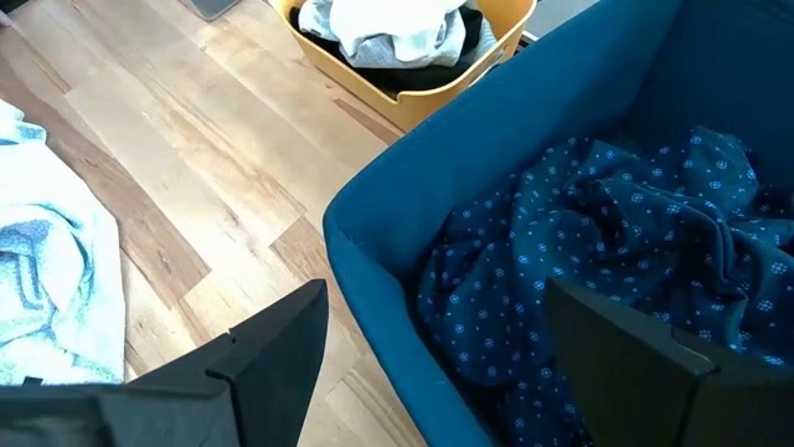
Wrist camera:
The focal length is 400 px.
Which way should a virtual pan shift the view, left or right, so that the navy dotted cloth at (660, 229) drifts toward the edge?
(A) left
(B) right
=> A
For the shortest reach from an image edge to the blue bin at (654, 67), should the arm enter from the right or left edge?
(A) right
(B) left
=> A
